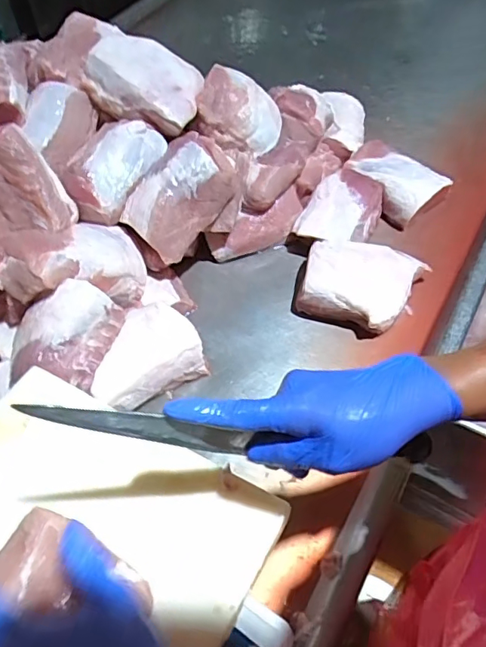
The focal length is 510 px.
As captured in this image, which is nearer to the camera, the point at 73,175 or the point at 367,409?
the point at 367,409

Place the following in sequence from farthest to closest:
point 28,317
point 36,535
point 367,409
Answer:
point 28,317 → point 36,535 → point 367,409

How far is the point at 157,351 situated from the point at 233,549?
1.055 feet

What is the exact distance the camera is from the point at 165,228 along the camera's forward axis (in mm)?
730

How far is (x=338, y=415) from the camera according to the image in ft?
1.124

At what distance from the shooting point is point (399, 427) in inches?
13.55

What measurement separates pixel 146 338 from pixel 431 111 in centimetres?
80.1

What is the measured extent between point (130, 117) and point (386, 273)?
0.440 metres

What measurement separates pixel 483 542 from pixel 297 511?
319 mm

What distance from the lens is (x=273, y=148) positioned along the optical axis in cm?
82.0

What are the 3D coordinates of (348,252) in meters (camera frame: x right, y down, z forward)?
(0.157, -0.106, 0.764)

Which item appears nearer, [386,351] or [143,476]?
[143,476]

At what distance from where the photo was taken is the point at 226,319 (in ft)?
2.564

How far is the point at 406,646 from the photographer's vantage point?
0.376m

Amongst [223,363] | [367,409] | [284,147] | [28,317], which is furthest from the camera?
[284,147]

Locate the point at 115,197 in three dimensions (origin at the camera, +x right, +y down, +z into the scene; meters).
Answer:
(-0.180, -0.177, 0.724)

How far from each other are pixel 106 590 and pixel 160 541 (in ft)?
0.427

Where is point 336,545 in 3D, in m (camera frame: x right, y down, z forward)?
(0.102, 0.243, 0.561)

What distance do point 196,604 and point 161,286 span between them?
1.554 feet

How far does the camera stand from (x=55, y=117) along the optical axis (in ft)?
2.411

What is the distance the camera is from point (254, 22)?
126.8 cm

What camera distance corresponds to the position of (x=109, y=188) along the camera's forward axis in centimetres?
72.1

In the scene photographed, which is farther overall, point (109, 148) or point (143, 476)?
point (109, 148)
